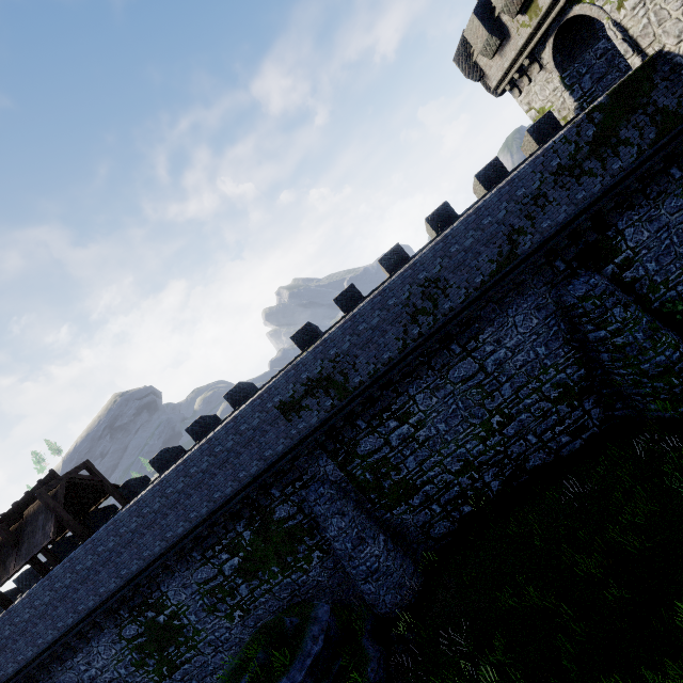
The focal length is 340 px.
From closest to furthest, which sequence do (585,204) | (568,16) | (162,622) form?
(585,204)
(568,16)
(162,622)

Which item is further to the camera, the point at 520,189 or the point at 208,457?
the point at 208,457

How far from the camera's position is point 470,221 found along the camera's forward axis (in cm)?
1257

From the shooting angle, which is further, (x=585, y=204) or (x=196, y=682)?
(x=196, y=682)

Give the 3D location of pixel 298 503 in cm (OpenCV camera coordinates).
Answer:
(-192, 717, 1515)

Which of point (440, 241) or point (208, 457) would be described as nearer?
point (440, 241)

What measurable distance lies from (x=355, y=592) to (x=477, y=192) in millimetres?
19454

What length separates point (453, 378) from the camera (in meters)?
14.0

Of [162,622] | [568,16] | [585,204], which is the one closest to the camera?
[585,204]

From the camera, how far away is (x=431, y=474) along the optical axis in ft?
48.0

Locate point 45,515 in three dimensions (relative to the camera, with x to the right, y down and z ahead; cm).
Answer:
(-1443, 850, 1664)

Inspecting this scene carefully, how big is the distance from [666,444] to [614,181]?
9.22 meters

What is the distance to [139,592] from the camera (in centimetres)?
1612

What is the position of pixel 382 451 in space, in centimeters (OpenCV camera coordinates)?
(176, 472, 1459)

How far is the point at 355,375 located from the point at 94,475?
54.0 feet

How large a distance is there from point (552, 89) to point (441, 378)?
14.6 meters

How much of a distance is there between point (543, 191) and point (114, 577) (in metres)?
24.2

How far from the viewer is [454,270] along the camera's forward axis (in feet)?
42.2

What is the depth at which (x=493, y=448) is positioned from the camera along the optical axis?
14320 millimetres

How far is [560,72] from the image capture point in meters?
15.0

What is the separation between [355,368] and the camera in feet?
44.7

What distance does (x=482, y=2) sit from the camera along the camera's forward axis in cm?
1523

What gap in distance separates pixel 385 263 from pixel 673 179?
36.5 feet
